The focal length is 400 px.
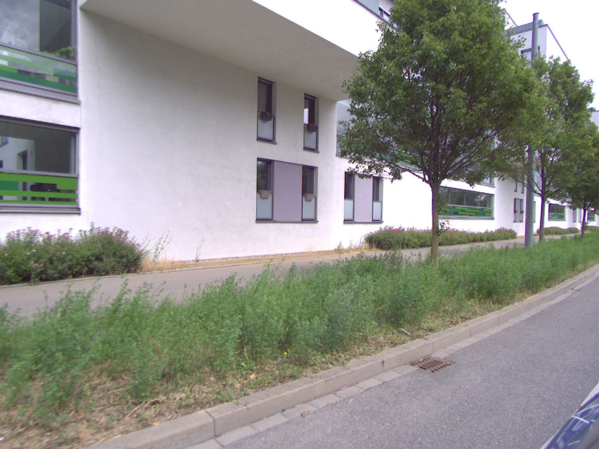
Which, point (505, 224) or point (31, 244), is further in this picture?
point (505, 224)

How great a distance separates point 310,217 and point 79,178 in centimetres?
931

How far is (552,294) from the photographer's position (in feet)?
27.1

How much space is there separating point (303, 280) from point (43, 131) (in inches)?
351

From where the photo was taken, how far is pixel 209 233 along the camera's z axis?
12675 mm

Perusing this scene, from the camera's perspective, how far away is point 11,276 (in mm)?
7244

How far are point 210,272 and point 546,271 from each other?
24.7ft

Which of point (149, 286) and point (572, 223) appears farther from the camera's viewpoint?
point (572, 223)

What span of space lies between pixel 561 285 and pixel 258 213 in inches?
356

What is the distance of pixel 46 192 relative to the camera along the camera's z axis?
9.10m

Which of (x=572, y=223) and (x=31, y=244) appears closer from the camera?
(x=31, y=244)

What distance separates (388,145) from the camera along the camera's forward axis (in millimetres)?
9919

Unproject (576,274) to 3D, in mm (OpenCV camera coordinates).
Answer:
(7273, 1259, 11067)

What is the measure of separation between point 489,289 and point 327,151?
431 inches

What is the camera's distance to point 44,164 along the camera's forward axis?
12381mm

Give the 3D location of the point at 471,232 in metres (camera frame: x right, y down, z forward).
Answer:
(11.09, 0.48, 26.66)

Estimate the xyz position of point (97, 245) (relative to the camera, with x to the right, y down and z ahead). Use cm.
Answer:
(-453, 46, 853)

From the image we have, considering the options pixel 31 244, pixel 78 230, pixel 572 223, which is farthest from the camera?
pixel 572 223

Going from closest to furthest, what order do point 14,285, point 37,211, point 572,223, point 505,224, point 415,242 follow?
point 14,285
point 37,211
point 415,242
point 505,224
point 572,223

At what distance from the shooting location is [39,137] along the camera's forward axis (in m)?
11.8

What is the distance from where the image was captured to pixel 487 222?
33354 millimetres

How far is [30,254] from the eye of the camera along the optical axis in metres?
7.56

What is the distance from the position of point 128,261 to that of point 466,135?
25.5 ft
